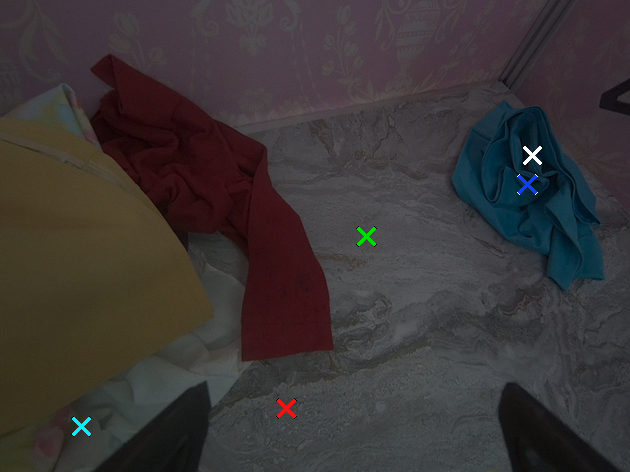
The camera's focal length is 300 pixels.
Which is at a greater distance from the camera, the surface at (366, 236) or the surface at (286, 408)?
The surface at (366, 236)
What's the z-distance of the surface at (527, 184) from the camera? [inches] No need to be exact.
About 17 inches
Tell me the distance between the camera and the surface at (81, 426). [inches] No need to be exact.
About 10 inches
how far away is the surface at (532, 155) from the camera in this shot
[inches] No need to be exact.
About 16 inches
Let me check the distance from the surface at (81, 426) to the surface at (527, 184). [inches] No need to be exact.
About 22 inches
